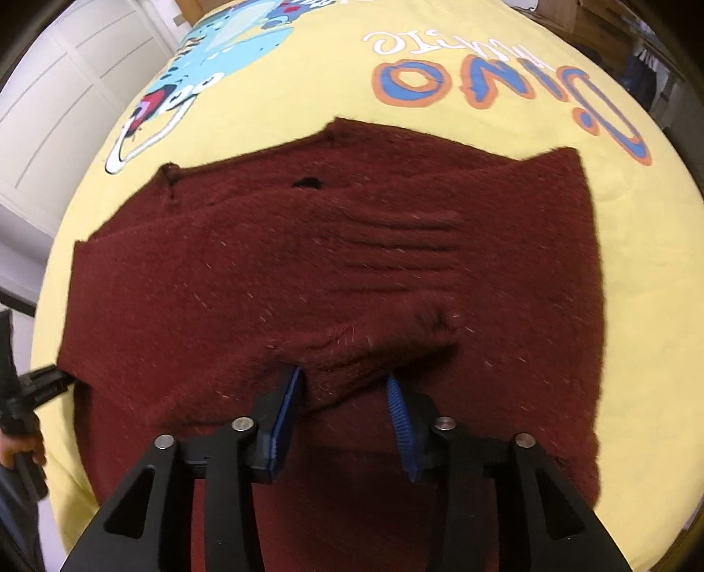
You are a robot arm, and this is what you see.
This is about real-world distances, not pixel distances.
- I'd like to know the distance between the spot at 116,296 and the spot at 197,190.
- 0.118 m.
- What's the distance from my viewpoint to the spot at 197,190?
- 0.195 m.
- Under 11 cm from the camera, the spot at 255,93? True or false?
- False.
